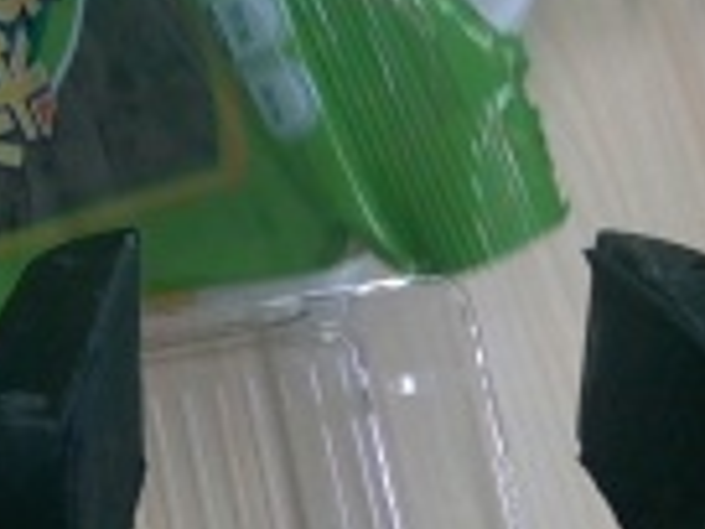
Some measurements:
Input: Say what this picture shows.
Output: A shiny green packet and a clear plastic container sit on a pale wood-grain surface, with two dark gripper fingers at the sides.
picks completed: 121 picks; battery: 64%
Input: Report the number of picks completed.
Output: 121 picks have been completed.
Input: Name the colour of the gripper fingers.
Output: The gripper fingers are black.
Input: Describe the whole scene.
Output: A green packet with a ridged, jagged-edged end fills much of the upper part of the view, next to a clear plastic piece with ridges and bright reflections. Both are on a light surface with a wood grain. A dark gripper finger reaches in from each side, and the image is rather blurry.
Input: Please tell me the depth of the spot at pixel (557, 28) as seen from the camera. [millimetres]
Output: 414 millimeters
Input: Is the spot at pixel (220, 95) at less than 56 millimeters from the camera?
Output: no
